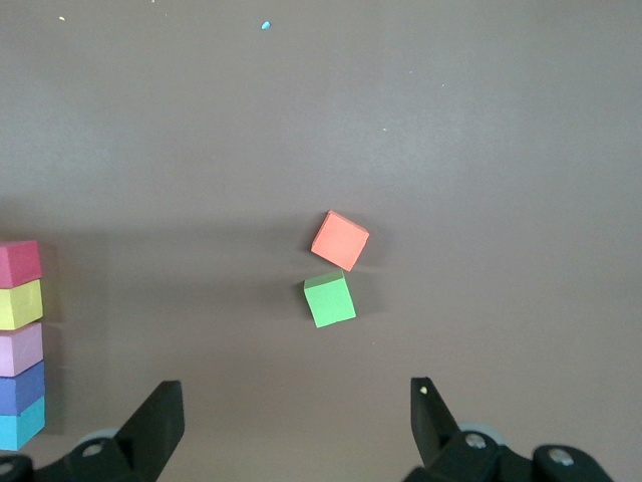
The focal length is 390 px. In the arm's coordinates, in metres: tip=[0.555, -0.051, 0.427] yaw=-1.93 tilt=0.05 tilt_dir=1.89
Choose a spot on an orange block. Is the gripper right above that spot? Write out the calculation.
Orange block: pixel (339, 241)
Spot straight below the gripper: (324, 245)
Offset right in the picture: about 0.020 m
Offset up in the picture: about 0.006 m
Picture right, in the arm's axes = (cos(yaw), sin(yaw)) = (cos(-1.93), sin(-1.93)) = (-0.352, -0.936)
Picture up, in the arm's axes = (-sin(yaw), cos(yaw)) = (0.936, -0.352)
Move = offset right * picture right + offset up * picture up = 0.020 * (-0.352, -0.936) + 0.006 * (0.936, -0.352) = (-0.001, -0.021) m
Goal = tip + move = (0.555, -0.051) + (-0.001, -0.021) = (0.554, -0.072) m
Length of the move = sqrt((-0.001)^2 + (-0.021)^2) = 0.021 m
Lined up (within 0.02 m)? 0.021 >= 0.02, so no
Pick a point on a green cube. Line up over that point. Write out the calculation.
Green cube: pixel (328, 296)
Spot straight below the gripper: (324, 245)
Offset right in the picture: about 0.005 m
Offset up in the picture: about -0.073 m
Picture right, in the arm's axes = (cos(yaw), sin(yaw)) = (cos(-1.93), sin(-1.93)) = (-0.352, -0.936)
Picture up, in the arm's axes = (-sin(yaw), cos(yaw)) = (0.936, -0.352)
Move = offset right * picture right + offset up * picture up = 0.005 * (-0.352, -0.936) + (-0.073) * (0.936, -0.352) = (-0.070, 0.021) m
Goal = tip + move = (0.555, -0.051) + (-0.070, 0.021) = (0.485, -0.030) m
Length of the move = sqrt((-0.070)^2 + 0.021^2) = 0.073 m
Lined up before the move (within 0.02 m)? 0.073 >= 0.02, so no
